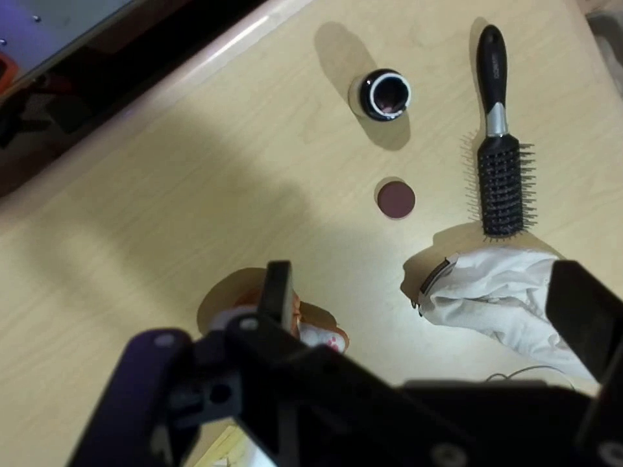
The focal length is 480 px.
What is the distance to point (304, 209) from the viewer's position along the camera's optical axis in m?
0.521

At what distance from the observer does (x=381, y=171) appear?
521 millimetres

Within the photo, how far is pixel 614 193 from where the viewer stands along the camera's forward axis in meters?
0.563

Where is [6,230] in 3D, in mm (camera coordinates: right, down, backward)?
(-306, -3, -495)

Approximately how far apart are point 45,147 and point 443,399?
129.3 cm

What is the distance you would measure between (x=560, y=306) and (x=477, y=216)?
1.367 feet

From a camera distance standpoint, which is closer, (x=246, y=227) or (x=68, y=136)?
(x=246, y=227)

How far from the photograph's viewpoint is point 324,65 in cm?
48.6

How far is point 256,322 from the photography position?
0.385 ft

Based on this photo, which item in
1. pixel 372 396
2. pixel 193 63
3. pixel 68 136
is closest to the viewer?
pixel 372 396

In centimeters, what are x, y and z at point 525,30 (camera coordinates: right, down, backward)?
(22.9, -21.8, -50.1)

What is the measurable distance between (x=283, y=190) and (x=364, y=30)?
18.4 cm

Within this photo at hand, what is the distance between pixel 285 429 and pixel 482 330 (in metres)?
0.511

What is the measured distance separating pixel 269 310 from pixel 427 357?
19.75 inches

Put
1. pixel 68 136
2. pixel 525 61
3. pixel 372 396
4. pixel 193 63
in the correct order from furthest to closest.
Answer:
pixel 68 136, pixel 525 61, pixel 193 63, pixel 372 396

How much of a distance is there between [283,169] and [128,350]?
0.411m

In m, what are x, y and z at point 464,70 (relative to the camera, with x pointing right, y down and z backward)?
(0.165, -0.175, -0.504)

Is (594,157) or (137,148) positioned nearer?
(137,148)

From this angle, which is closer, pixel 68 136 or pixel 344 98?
pixel 344 98

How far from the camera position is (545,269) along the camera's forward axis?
53.4 centimetres

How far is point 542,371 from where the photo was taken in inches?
24.30

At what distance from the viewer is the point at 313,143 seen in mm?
504

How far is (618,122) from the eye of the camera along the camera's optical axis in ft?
1.776
